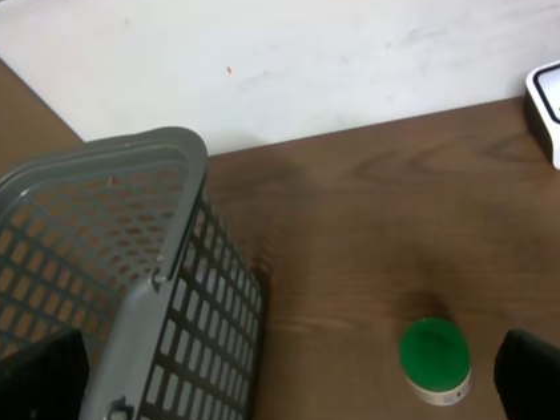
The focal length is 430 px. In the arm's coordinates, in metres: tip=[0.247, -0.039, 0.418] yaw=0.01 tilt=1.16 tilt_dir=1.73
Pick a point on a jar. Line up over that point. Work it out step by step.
Jar: pixel (434, 359)
Spot straight below the gripper: below the picture
Offset right in the picture ≈ 0.035 m
Offset up in the picture ≈ 0.107 m
Picture right, in the arm's axes = (cos(yaw), sin(yaw)) = (cos(0.01), sin(0.01)) = (1.000, 0.010)
Picture up, in the arm's axes = (-sin(yaw), cos(yaw)) = (-0.010, 1.000)
Move = offset right × picture right + offset up × picture up = 0.035 × (1.000, 0.010) + 0.107 × (-0.010, 1.000) = (0.034, 0.107) m
New position = tip + move = (0.247, -0.039) + (0.034, 0.107) = (0.281, 0.068) m
Length of the move = √(0.034² + 0.107²) = 0.112 m
Lined up before the move (within 0.02 m)? 0.112 ≥ 0.02, so no
